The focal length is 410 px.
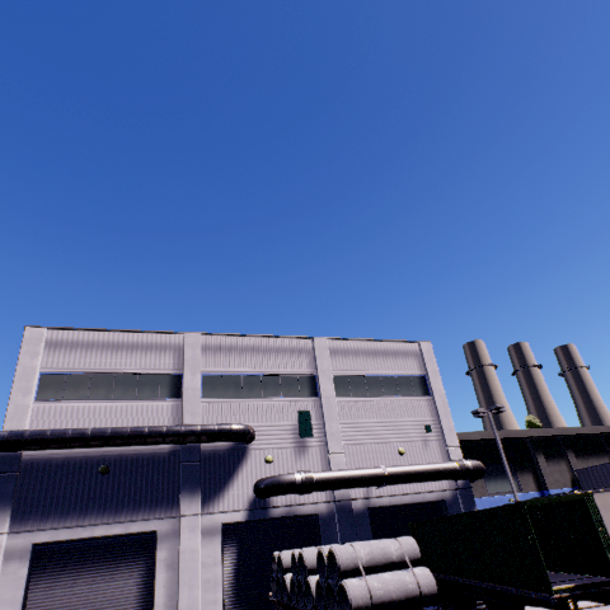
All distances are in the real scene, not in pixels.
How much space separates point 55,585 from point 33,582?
33.5 inches

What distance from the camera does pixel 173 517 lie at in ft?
60.9

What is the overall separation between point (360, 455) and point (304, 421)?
3884 mm

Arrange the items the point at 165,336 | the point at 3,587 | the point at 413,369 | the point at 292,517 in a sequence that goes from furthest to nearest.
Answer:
the point at 413,369, the point at 165,336, the point at 292,517, the point at 3,587

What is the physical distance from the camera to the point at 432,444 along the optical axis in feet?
81.4

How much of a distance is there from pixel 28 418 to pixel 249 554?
12563mm

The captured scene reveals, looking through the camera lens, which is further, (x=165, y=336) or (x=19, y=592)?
(x=165, y=336)

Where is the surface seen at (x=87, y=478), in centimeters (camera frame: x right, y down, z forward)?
(-1031, 844, 1862)

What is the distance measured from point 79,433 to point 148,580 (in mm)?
7350

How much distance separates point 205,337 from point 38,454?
32.9 ft

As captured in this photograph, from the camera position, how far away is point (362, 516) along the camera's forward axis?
21180 mm

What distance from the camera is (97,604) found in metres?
16.4

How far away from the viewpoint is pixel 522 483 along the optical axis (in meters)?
36.7

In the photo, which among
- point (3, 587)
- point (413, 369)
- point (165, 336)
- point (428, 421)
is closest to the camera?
point (3, 587)

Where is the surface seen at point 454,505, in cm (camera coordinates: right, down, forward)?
(889, 1217, 2300)

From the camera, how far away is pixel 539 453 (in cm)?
3855

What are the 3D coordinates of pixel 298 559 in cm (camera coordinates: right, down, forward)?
(-22, 834, 1233)

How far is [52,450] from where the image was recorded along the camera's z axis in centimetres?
1889

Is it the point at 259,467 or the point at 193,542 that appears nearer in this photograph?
the point at 193,542

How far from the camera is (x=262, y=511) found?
1993 cm

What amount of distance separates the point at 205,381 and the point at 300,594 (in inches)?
513

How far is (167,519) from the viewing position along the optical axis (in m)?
18.6
